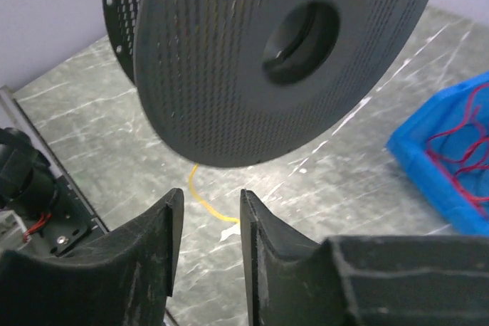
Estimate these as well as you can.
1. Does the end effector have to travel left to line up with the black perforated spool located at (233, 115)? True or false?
false
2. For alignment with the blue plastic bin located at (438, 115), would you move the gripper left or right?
To grasp the blue plastic bin, the jaws have to slide right.
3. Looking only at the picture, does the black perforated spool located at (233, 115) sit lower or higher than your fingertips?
The black perforated spool located at (233, 115) is higher in the picture.
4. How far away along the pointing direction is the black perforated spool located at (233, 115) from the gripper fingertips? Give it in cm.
Along where the gripper points, the separation between its tips and the black perforated spool located at (233, 115) is 5.6 centimetres.
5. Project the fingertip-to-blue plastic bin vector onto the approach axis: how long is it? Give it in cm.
Looking down the gripper's axis, the fingertips are behind the blue plastic bin by 20.0 centimetres.
